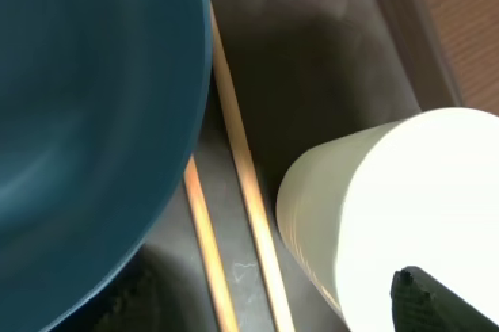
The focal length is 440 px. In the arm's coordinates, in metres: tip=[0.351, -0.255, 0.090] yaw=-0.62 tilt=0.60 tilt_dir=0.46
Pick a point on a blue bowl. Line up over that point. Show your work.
Blue bowl: pixel (21, 12)
Spot straight below the gripper: (199, 228)
Error right in the image ≈ -0.069 m
Error up in the image ≈ 0.082 m
Image right, in the arm's axes = (cos(yaw), sin(yaw)) = (cos(-0.62), sin(-0.62)) = (0.814, -0.581)
Image up, in the arm's axes = (-sin(yaw), cos(yaw)) = (0.581, 0.814)
Move = error right * image right + error up * image up = -0.069 * (0.814, -0.581) + 0.082 * (0.581, 0.814) = (-0.009, 0.107) m
New position = tip + move = (0.351, -0.255) + (-0.009, 0.107) = (0.342, -0.148) m
Length of the move = sqrt((-0.009)^2 + 0.107^2) = 0.107 m
Lined up already (within 0.02 m)? 0.107 >= 0.02, so no
